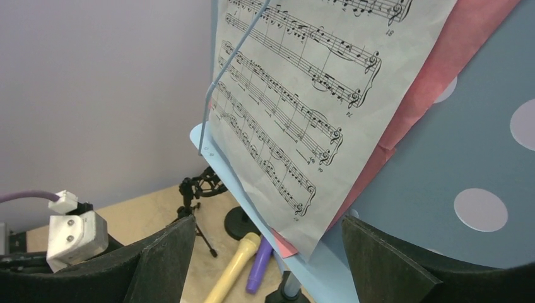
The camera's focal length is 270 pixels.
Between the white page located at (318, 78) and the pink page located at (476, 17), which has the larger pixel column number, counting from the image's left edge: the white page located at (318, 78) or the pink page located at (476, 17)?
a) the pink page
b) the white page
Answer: a
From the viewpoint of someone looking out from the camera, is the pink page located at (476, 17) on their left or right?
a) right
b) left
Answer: a
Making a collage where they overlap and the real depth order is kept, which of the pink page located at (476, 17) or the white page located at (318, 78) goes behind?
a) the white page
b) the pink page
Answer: a
